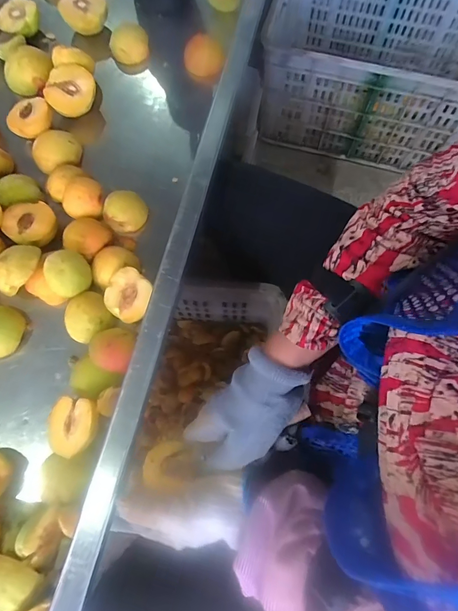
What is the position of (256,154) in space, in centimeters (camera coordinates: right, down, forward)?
(7.2, -39.6, 96.6)

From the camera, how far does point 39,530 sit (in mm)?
334

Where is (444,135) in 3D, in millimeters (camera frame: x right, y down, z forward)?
(450, -355, 763)

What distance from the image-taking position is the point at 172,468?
0.344 meters

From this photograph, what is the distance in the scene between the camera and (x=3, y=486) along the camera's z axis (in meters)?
0.362

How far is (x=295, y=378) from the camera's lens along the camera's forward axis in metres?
0.316

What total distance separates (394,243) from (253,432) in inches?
7.50

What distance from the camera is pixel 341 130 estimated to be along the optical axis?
83.0 centimetres

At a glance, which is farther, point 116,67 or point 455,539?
point 116,67

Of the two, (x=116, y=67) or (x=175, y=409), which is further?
(x=175, y=409)

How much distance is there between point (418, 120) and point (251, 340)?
565 millimetres

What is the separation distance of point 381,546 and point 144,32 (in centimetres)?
68.6

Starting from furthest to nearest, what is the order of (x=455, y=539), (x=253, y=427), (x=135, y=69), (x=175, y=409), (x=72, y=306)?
(x=175, y=409) → (x=135, y=69) → (x=72, y=306) → (x=253, y=427) → (x=455, y=539)

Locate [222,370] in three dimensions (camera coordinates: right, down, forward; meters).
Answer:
(-0.011, 0.119, 0.686)

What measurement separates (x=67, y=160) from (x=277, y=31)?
66.5cm

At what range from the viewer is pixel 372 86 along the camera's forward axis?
0.703m

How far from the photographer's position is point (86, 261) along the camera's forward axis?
0.431 meters

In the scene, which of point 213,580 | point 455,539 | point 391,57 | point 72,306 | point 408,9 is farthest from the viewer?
point 391,57

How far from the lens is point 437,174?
0.263m

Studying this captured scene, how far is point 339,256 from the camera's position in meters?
0.307

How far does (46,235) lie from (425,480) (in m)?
0.446

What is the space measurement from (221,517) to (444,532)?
0.171 m
